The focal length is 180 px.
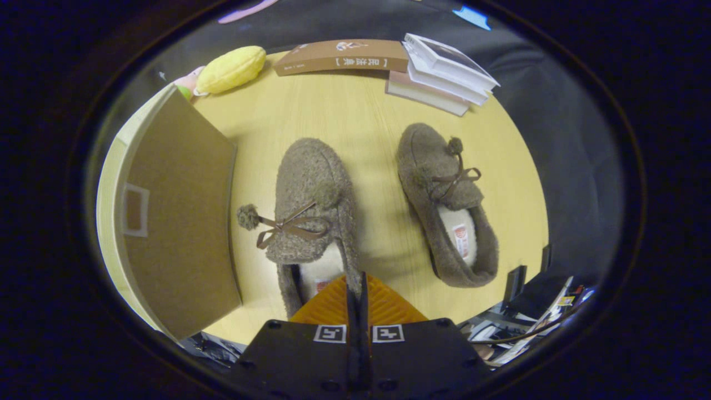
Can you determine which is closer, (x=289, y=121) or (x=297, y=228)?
(x=297, y=228)

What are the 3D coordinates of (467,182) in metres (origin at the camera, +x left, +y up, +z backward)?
(-0.113, 0.029, -0.165)

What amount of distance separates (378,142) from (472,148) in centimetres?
18.3

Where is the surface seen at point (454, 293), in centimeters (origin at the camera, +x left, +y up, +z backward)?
(-13.9, -14.5, -21.3)

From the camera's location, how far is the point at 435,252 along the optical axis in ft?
0.58

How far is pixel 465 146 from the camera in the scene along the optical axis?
0.889ft

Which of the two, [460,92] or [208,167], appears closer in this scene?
[208,167]

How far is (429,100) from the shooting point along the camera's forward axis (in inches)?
10.58

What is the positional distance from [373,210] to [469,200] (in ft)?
0.38

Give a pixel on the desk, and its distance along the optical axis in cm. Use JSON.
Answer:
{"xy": [344, 105], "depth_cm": 25.7}

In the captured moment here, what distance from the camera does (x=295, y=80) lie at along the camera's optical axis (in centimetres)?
26.1

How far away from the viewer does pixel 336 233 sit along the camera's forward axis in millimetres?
130

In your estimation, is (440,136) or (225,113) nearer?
(440,136)

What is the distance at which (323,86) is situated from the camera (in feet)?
0.86

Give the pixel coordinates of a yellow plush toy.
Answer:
(230, 70)

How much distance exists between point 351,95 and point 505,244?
407mm

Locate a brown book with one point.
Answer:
[339,56]

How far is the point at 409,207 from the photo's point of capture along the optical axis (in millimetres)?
232

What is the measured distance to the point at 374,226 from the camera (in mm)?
221

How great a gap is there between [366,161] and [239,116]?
0.809 feet
